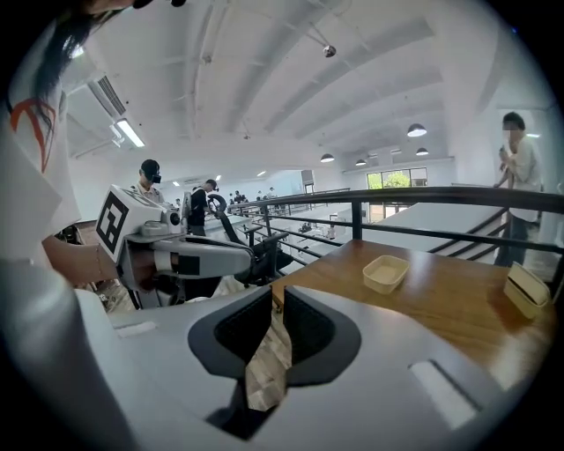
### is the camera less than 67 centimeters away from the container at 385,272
yes

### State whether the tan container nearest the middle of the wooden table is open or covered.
The container is open at the top.

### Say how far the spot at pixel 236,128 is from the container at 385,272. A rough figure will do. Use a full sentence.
The distance separating the spot at pixel 236,128 and the container at 385,272 is roughly 474 centimeters.

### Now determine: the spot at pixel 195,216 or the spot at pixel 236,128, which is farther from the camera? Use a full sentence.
In this photo, of the spot at pixel 195,216 and the spot at pixel 236,128, the more distant one is the spot at pixel 236,128.

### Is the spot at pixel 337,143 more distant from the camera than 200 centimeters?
yes

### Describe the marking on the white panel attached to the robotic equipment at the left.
It has a black square marker with a white pattern inside it.

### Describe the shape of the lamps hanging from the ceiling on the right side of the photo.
The hanging lamps are dome-shaped.

